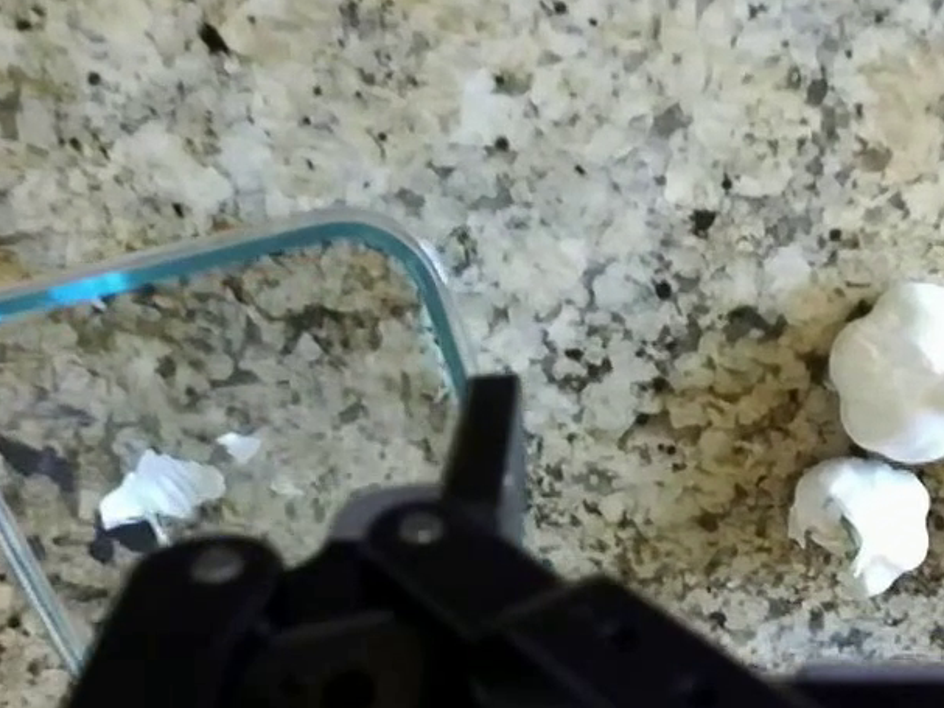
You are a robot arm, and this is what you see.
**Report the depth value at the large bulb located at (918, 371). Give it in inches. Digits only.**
14.4

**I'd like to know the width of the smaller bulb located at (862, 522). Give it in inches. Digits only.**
2.1

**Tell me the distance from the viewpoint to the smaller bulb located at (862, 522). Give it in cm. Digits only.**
39.3

